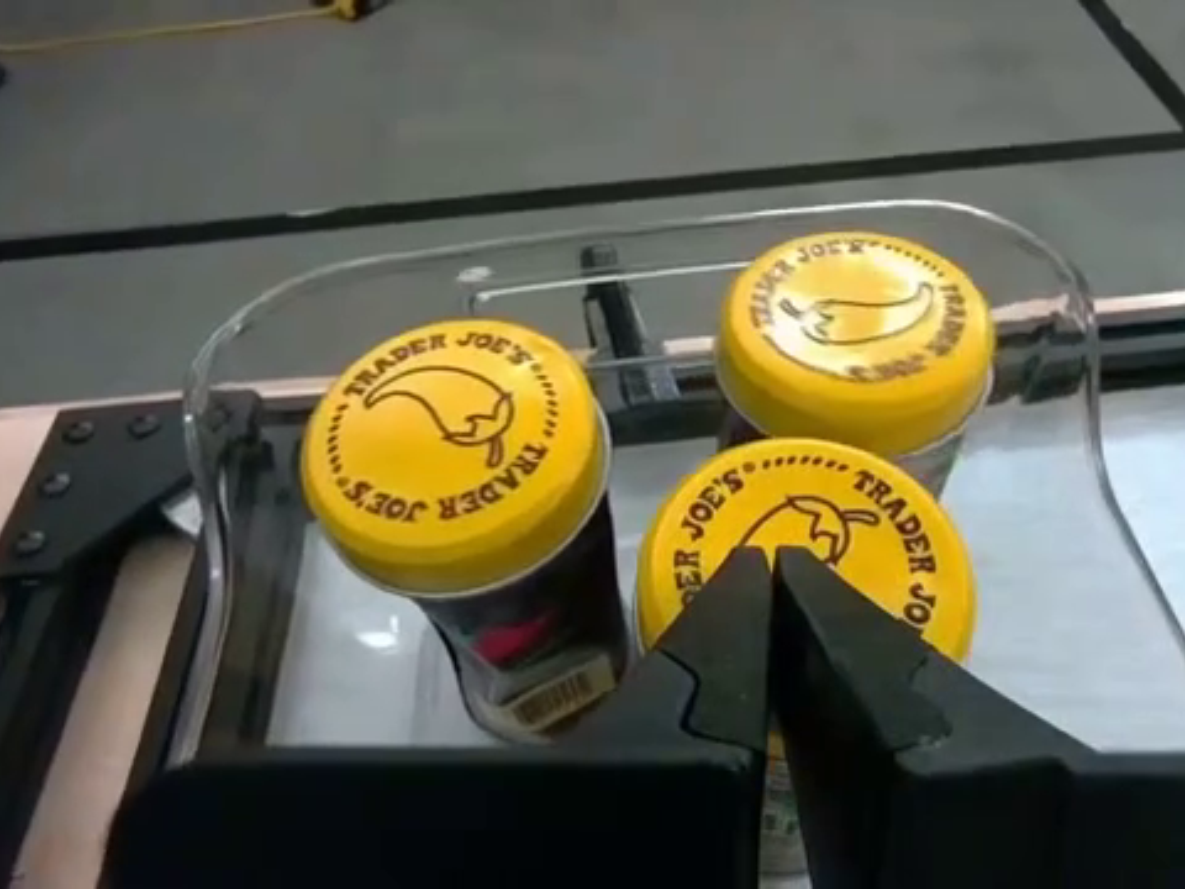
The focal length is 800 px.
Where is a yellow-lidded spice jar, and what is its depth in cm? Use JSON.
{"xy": [457, 430], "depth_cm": 11.6}
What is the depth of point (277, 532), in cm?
23.9
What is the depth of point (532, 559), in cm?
11.5
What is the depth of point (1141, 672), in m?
0.21
